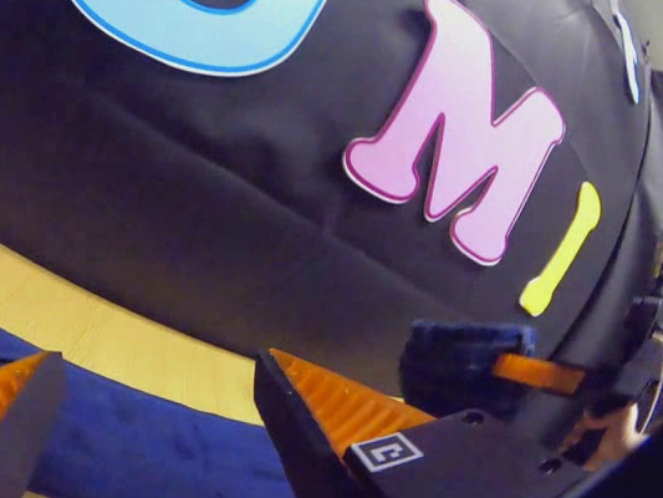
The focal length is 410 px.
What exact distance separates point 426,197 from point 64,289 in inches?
19.33

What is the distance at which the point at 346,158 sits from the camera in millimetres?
448

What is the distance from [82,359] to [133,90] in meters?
0.332

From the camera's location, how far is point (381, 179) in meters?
0.477

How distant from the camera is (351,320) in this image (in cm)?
58.2

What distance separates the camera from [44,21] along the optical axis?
0.839ft

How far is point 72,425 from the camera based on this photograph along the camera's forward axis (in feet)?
0.860

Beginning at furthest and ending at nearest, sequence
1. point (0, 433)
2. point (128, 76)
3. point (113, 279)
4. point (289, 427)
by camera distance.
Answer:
point (113, 279) → point (128, 76) → point (289, 427) → point (0, 433)

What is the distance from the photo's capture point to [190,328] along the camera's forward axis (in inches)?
20.71

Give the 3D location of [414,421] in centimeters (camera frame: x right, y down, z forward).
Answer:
(3.0, 5.7, 10.7)

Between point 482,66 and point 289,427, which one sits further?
point 482,66

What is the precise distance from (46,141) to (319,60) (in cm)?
32.0

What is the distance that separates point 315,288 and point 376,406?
1.365ft

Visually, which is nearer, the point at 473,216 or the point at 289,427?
the point at 289,427

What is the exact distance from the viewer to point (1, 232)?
1.231ft

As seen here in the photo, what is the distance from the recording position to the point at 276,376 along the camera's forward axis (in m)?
0.135

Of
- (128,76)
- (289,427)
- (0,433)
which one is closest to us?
(0,433)

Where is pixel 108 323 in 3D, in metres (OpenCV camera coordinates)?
(-0.267, 0.117, 0.439)

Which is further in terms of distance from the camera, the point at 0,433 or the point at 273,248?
the point at 273,248

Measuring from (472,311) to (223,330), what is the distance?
0.424 metres

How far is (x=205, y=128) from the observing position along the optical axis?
375 millimetres

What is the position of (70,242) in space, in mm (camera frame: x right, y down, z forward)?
(-311, 0, 407)

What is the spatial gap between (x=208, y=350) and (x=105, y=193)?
0.290 meters
